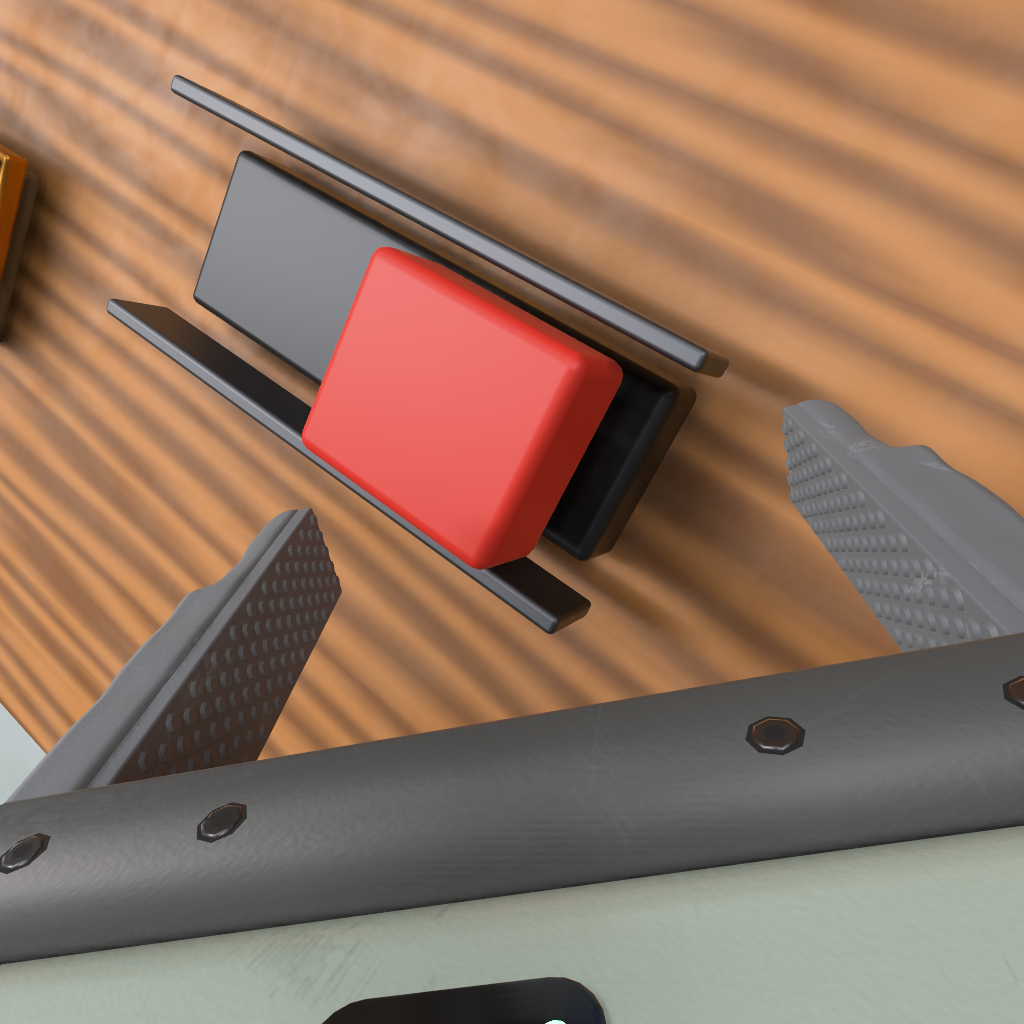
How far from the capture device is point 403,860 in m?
0.063

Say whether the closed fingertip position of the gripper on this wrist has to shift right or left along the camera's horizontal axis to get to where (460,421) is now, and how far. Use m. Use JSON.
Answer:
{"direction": "left", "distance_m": 0.023}

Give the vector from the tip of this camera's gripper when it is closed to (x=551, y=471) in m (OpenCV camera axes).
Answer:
(0.003, -0.010, 0.041)

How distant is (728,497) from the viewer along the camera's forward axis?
273 mm

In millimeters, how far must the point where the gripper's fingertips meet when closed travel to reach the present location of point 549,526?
93

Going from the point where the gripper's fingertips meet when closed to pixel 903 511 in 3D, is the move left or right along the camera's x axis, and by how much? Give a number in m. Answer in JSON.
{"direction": "right", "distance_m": 0.050}

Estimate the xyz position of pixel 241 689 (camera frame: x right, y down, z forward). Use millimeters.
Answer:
(-48, 32, 140)

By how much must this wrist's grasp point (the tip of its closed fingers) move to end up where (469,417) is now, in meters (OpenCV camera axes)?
(-0.021, -0.025, 0.037)

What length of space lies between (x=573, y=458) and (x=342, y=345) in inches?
3.12

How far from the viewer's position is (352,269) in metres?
0.308

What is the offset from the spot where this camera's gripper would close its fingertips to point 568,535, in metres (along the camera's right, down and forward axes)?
(0.011, 0.010, 0.090)

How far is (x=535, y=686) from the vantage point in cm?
31.5

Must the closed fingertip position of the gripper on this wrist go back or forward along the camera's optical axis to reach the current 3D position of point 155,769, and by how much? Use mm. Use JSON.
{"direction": "back", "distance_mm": 74}

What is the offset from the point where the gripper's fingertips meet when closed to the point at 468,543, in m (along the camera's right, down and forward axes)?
(-0.021, 0.011, 0.041)

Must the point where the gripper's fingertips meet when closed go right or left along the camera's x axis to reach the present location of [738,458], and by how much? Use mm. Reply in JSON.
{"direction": "right", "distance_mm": 70}

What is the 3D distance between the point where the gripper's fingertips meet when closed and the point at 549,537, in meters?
0.094

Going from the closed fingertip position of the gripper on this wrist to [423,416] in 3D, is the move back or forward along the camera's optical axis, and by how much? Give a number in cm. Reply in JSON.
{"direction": "forward", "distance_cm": 4.4}

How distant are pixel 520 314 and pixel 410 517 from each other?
68 mm

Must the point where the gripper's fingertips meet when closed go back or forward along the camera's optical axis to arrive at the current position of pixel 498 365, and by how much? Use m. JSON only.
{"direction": "forward", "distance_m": 0.031}

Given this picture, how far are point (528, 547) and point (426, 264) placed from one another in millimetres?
92
